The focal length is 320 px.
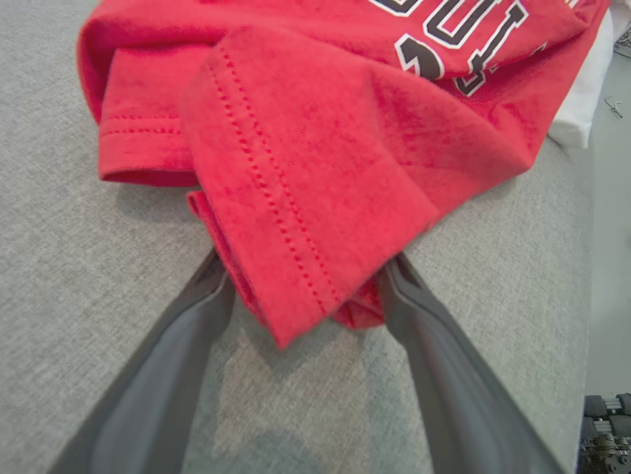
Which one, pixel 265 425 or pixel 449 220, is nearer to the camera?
pixel 265 425

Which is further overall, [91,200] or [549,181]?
[549,181]

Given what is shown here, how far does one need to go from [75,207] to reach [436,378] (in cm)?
12.2

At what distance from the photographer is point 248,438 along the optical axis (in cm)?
8.6

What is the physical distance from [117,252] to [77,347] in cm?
3.1

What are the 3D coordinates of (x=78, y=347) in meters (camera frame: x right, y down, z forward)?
(-0.065, 0.031, 0.084)

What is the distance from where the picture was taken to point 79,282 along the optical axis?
9.3cm

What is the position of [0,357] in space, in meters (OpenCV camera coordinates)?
(-0.083, 0.032, 0.077)

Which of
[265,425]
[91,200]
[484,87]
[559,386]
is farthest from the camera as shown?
[484,87]

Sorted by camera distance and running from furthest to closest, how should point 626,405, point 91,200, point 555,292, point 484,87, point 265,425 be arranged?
point 626,405, point 484,87, point 555,292, point 91,200, point 265,425

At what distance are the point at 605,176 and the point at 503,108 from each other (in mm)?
916

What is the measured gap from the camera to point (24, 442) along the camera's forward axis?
0.229 feet

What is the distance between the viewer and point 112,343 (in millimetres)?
87

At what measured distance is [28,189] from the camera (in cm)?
10.6

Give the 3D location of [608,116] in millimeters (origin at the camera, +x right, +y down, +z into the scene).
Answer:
(970, -399, 1053)

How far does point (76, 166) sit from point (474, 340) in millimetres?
169

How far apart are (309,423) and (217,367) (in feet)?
0.102

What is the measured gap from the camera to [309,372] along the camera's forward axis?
0.328ft

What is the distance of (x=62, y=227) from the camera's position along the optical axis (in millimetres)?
101

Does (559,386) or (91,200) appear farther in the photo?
(559,386)

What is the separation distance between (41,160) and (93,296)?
0.065 meters

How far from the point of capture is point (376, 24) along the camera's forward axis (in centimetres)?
14.4

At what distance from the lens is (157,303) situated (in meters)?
0.096
